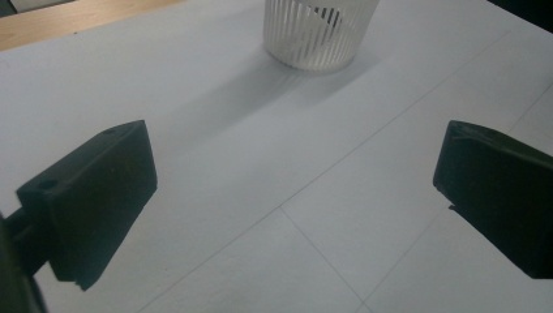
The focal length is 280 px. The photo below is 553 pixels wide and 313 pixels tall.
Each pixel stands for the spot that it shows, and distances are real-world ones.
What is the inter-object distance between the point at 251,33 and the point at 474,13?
1.248 feet

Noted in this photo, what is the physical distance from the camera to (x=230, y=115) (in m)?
0.280

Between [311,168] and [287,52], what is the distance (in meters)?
0.138

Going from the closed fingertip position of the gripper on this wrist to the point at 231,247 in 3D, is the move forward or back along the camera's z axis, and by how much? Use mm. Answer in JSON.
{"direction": "forward", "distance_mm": 103}

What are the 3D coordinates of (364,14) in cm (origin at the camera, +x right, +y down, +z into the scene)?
(9.0, -14.4, 28.7)

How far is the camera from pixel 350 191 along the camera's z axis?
25.0cm

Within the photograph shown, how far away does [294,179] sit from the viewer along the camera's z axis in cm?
25.0

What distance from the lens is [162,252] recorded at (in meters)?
0.202

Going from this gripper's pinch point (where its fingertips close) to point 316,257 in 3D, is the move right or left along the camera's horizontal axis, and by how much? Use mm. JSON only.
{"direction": "right", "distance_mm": 25}

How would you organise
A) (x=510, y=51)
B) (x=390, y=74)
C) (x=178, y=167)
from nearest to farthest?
(x=178, y=167) < (x=390, y=74) < (x=510, y=51)

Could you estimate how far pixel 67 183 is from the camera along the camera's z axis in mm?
55

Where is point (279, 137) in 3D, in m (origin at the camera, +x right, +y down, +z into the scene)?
(0.003, -0.018, 0.273)

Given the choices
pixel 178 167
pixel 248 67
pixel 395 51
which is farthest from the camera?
pixel 395 51

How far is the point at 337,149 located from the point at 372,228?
8.1 cm

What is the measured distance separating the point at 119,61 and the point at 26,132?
11.1cm

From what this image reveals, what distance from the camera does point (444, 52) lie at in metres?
0.389

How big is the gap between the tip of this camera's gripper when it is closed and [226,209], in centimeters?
13.5

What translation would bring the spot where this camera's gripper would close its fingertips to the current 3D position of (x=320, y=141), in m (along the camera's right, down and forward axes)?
(0.038, -0.010, 0.169)

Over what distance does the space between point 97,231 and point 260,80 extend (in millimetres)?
271

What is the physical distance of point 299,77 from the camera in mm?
323

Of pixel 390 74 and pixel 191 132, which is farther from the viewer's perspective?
pixel 390 74

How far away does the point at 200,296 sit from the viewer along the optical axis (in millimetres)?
189

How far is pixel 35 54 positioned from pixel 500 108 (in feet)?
1.716

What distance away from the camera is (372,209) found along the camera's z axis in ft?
0.796

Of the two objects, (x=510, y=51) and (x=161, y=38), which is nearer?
(x=161, y=38)

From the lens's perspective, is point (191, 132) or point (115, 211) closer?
point (115, 211)

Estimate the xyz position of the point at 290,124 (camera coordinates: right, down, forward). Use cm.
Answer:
(1.4, -3.2, 28.4)
